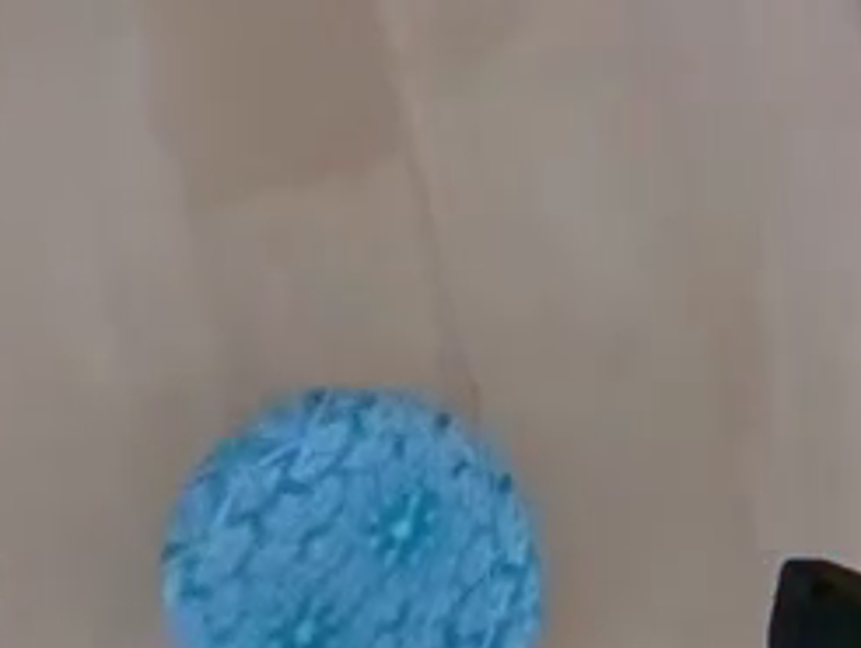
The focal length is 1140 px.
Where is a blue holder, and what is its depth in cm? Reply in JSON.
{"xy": [351, 579], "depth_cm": 18.1}
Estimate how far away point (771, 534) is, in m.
0.218
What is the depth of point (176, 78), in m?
0.225
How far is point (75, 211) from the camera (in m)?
0.224
